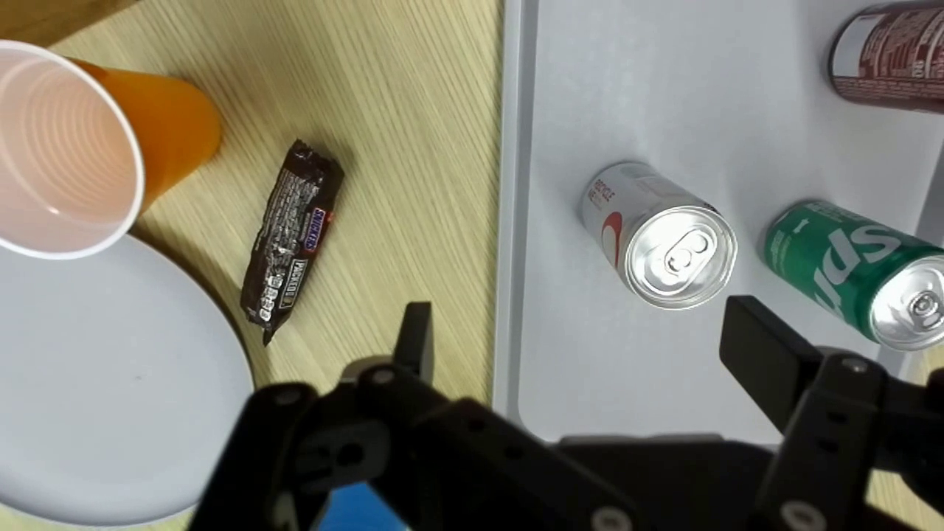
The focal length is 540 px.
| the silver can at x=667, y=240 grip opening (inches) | 2.0 |
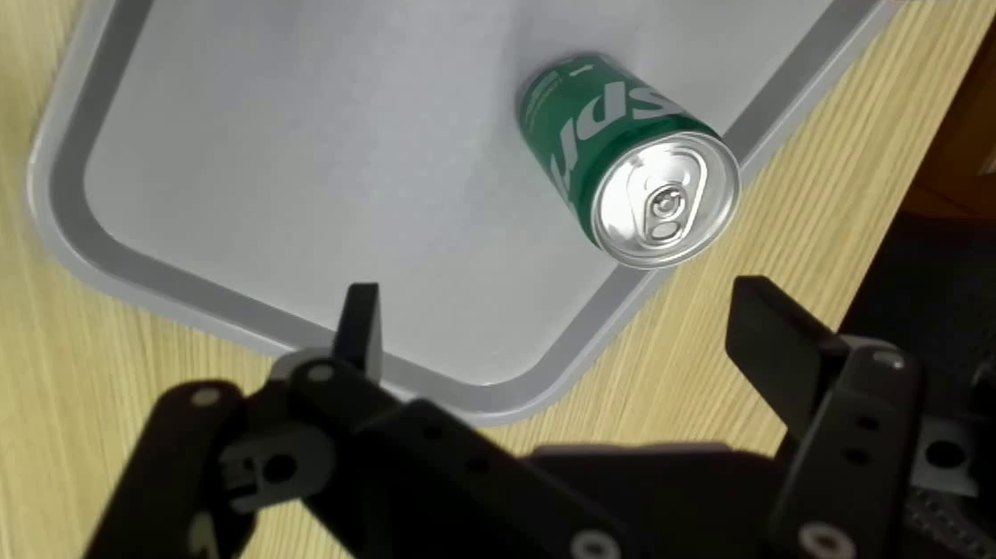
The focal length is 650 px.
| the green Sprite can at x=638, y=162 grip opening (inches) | 2.1 |
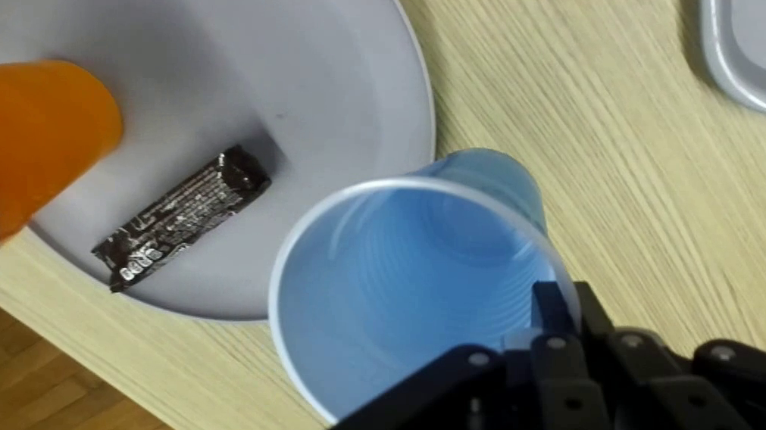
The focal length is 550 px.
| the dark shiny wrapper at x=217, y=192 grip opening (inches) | 1.2 |
